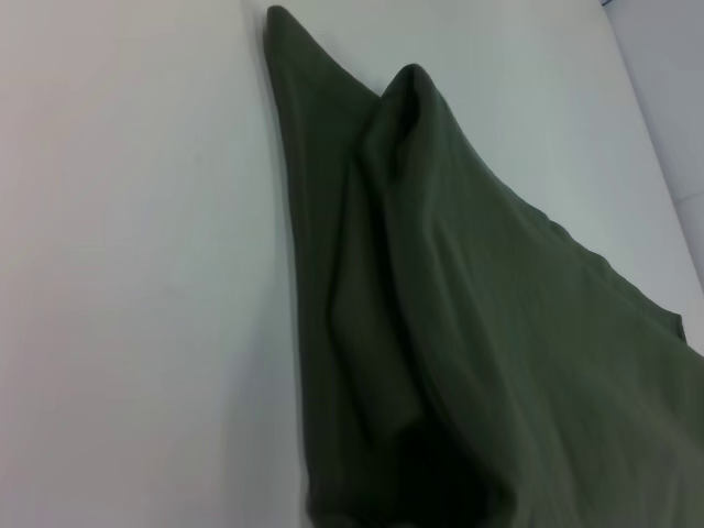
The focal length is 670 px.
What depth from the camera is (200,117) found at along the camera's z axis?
0.21 metres

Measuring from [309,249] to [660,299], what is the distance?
20.80 inches

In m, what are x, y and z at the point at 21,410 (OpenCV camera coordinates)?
(-0.063, 0.028, 0.132)

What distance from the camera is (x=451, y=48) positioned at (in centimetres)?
42.9

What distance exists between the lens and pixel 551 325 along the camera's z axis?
1.180 feet

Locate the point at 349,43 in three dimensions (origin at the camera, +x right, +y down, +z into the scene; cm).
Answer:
(0.2, -10.5, 31.3)

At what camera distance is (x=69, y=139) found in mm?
166

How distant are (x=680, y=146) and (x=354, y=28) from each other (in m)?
0.81

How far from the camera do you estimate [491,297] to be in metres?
0.32

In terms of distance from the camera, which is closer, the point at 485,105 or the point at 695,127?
the point at 485,105

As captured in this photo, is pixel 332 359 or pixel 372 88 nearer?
pixel 332 359

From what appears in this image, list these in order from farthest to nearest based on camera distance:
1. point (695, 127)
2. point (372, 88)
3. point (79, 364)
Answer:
point (695, 127) → point (372, 88) → point (79, 364)

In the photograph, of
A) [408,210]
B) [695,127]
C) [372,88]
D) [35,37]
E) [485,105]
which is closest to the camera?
[35,37]

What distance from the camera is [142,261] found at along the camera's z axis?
0.17 meters

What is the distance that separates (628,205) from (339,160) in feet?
1.74

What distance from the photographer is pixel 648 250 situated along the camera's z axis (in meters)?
0.69

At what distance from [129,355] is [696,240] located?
934 millimetres

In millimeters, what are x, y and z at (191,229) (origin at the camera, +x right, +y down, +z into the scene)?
(-43, -11, 187)

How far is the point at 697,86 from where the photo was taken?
0.99m

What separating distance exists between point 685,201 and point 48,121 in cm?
96.3

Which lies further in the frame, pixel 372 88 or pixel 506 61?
pixel 506 61

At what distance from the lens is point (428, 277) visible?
22.2cm

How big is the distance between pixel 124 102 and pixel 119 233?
4.2 cm
